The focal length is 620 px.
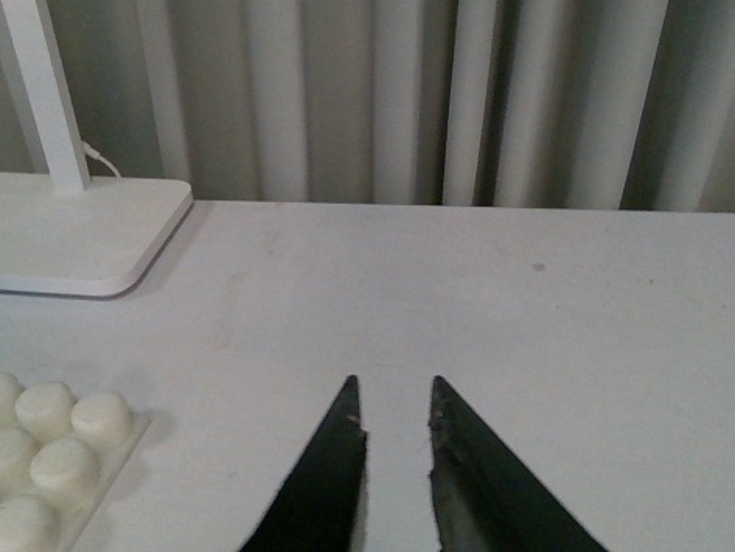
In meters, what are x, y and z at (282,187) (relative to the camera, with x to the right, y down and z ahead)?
(-0.081, -0.084, 0.578)

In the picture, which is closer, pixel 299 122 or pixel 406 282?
pixel 406 282

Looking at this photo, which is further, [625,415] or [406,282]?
[406,282]

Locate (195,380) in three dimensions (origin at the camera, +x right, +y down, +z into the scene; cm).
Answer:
(-9.9, 5.9, 35.1)

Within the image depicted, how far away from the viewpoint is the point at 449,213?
0.529 meters

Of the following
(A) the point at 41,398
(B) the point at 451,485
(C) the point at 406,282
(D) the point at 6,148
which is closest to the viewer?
(B) the point at 451,485

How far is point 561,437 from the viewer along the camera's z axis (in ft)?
1.057

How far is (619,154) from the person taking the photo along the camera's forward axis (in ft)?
1.708

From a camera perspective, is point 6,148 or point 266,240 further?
point 6,148

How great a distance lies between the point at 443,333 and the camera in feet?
1.283

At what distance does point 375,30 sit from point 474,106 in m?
0.104

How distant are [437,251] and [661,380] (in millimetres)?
179

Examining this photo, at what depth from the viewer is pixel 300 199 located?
58.1 centimetres

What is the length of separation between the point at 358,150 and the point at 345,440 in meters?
0.508

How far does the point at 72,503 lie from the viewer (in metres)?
0.266

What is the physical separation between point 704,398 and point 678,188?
0.834 ft

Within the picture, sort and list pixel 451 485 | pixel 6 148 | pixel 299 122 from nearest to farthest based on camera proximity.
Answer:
pixel 451 485, pixel 299 122, pixel 6 148

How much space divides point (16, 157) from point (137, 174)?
122mm

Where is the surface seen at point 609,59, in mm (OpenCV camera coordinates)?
(190, -170, 490)

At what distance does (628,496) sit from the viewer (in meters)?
0.294

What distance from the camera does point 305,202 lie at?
586 millimetres

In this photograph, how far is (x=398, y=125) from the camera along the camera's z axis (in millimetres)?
535

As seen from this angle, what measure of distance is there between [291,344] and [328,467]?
1.005 feet
